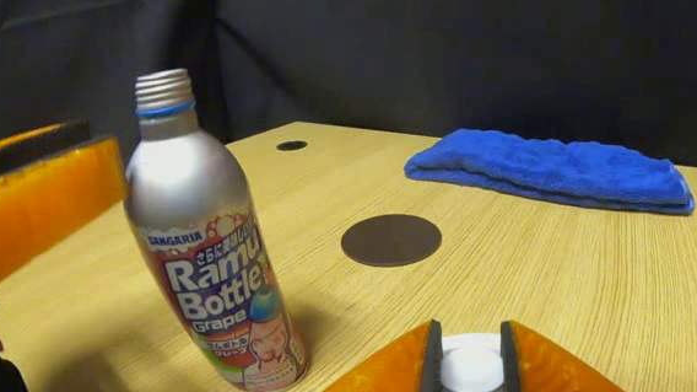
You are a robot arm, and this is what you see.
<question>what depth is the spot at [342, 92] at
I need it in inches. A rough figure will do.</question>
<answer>28</answer>
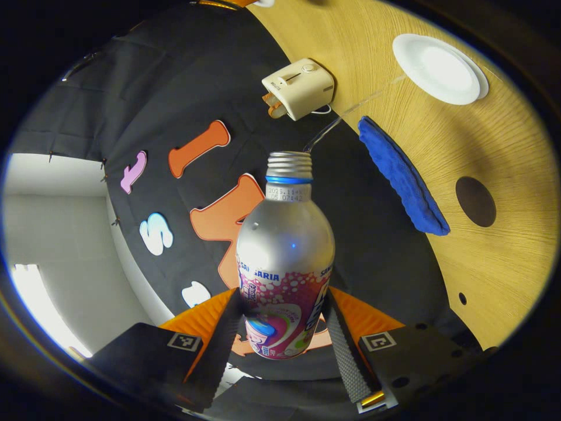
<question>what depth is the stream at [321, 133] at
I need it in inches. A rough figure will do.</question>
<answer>21</answer>
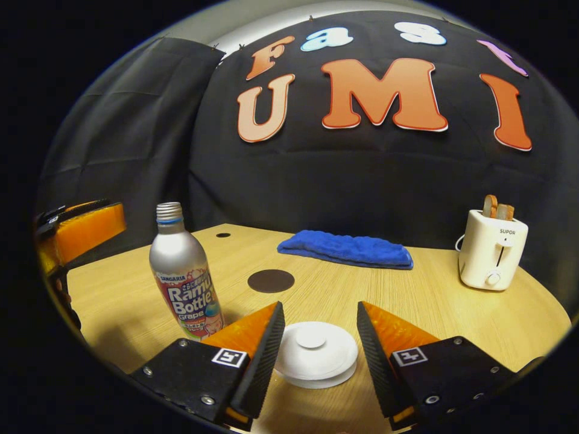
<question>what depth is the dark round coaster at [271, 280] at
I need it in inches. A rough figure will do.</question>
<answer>14</answer>
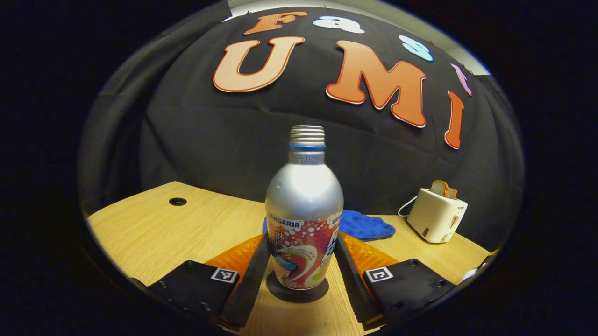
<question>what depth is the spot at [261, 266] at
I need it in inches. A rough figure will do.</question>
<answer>4</answer>
